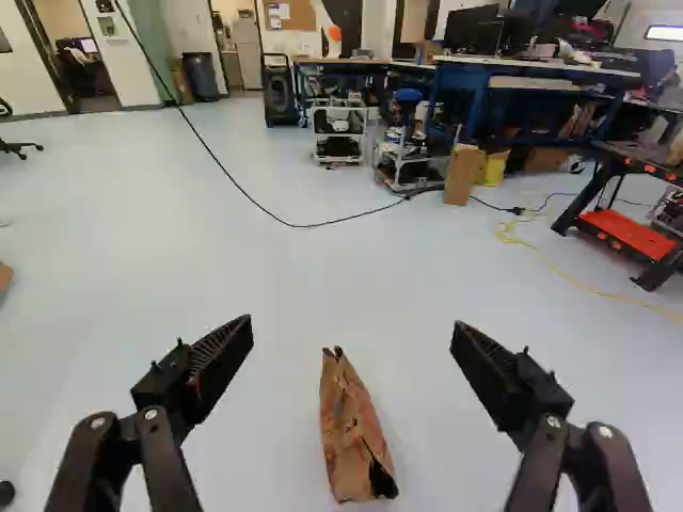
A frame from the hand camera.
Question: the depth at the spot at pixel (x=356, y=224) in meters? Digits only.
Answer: 1.75

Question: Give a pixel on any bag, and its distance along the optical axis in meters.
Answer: (x=352, y=443), 0.59 m

